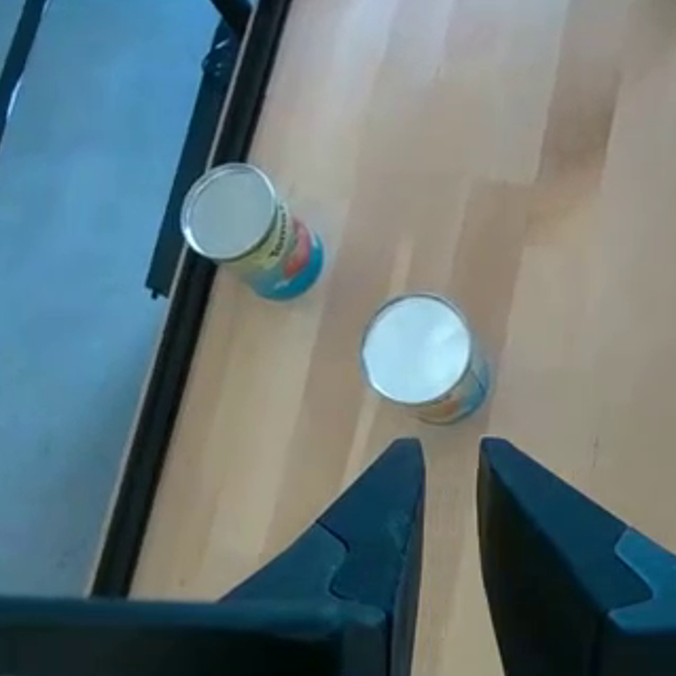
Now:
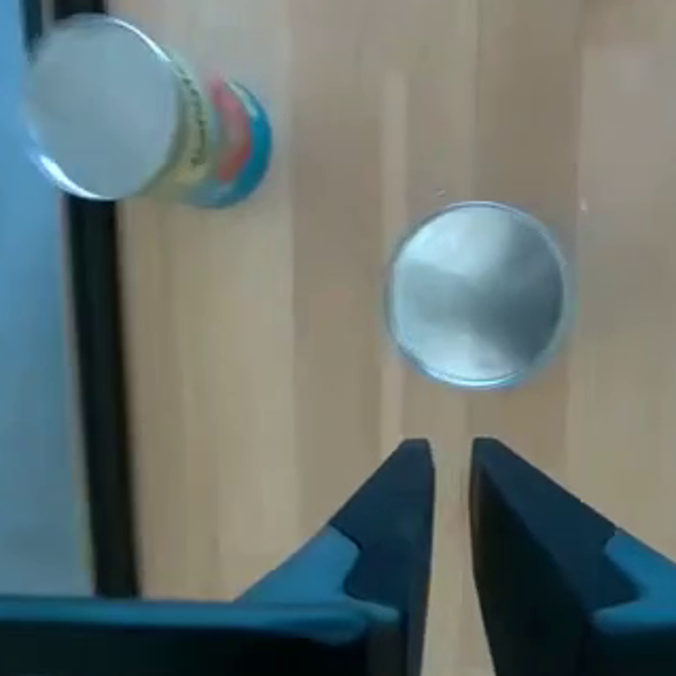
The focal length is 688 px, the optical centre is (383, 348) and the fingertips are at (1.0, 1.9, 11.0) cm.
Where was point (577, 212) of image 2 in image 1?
[505, 343]
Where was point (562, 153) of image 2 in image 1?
[502, 302]
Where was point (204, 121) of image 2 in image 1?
[285, 232]
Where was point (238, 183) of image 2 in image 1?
[293, 282]
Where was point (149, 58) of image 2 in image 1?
[265, 190]
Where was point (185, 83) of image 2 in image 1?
[281, 208]
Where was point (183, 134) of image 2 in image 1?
[271, 231]
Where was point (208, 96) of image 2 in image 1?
[291, 223]
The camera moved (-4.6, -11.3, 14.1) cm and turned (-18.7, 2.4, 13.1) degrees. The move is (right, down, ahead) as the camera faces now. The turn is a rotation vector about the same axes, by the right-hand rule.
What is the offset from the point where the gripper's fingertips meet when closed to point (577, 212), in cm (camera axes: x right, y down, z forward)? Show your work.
Match in image 1: (505, 343)
Lens distortion: small
Corrected for the turn = (505, 343) rotated by (18.7, -2.4, -13.1) degrees = (451, 86)
Parallax in x = 451 - 577 = -126 px
Pixels from centre = 451 - 383 = 68 px
Depth = (focal length * move right - pixels from centre * move ahead) / parallax = (688 * (-4.6) - 68 * 14.1) / (-126) = (-3164.8 - 958.8) / (-126) = -4123.6 / (-126) = 32.7 cm
Right of the camera = (x - centre x) * depth / focal length = (577 - 383) * 32.7 / 688 = 9.2 cm
Down from the camera = (y - centre y) * depth / focal length = (212 - 348) * 32.7 / 688 = -6.5 cm
From the fingertips = (right, down, depth) - fingertips = (9.2, -6.5, 32.7) - (1.0, 1.9, 11.0) = (8.2, -8.4, 21.7) cm
Between the fingers? no
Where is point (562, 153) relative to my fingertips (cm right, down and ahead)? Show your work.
Match in image 1: (502, 302)
Lens distortion: small
Corrected for the turn = (502, 302) rotated by (18.7, -2.4, -13.1) degrees = (440, 40)
Parallax in x = 440 - 562 = -122 px
Pixels from centre = 440 - 383 = 57 px
Depth = (focal length * move right - pixels from centre * move ahead) / parallax = (688 * (-4.6) - 57 * 14.1) / (-122) = (-3164.8 - 803.7) / (-122) = -3968.5 / (-122) = 32.5 cm
Right of the camera = (x - centre x) * depth / focal length = (562 - 383) * 32.5 / 688 = 8.5 cm
Down from the camera = (y - centre y) * depth / focal length = (153 - 348) * 32.5 / 688 = -9.2 cm
From the fingertips = (right, down, depth) - fingertips = (8.5, -9.2, 32.5) - (1.0, 1.9, 11.0) = (7.5, -11.1, 21.5) cm
Between the fingers? no
